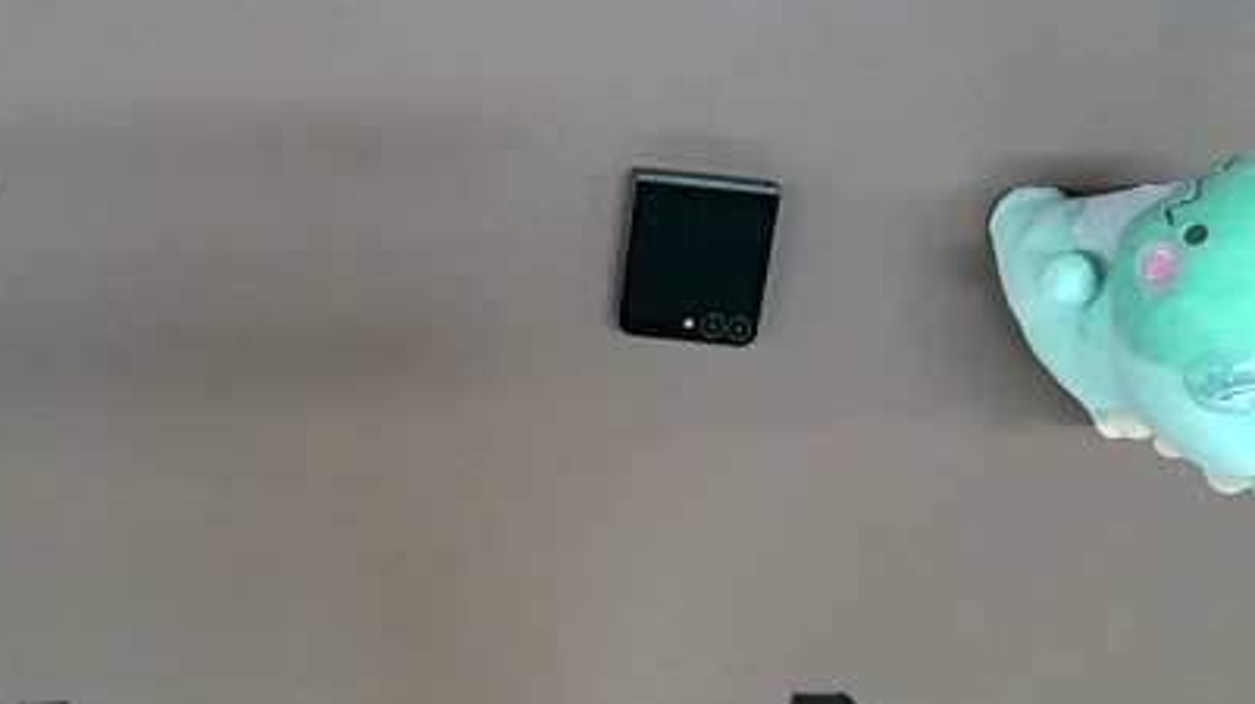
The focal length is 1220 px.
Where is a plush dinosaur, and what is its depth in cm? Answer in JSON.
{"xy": [1228, 314], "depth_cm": 43.6}
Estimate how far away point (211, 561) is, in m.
0.665
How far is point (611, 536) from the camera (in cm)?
65.2
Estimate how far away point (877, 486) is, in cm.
63.8
